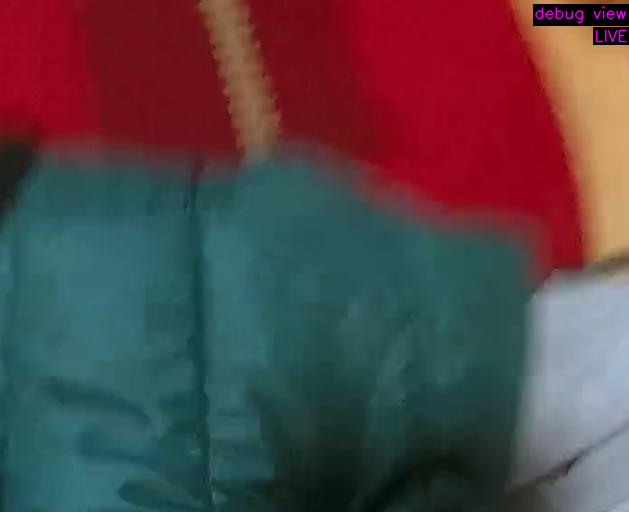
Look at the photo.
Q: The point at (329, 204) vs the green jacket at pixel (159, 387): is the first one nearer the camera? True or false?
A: false
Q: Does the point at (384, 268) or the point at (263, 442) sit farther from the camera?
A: point at (384, 268)
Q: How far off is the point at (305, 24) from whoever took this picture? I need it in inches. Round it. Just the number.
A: 9
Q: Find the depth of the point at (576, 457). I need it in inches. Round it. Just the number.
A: 6
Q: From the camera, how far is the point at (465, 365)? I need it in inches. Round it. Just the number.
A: 6
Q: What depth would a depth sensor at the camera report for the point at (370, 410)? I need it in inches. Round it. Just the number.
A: 5
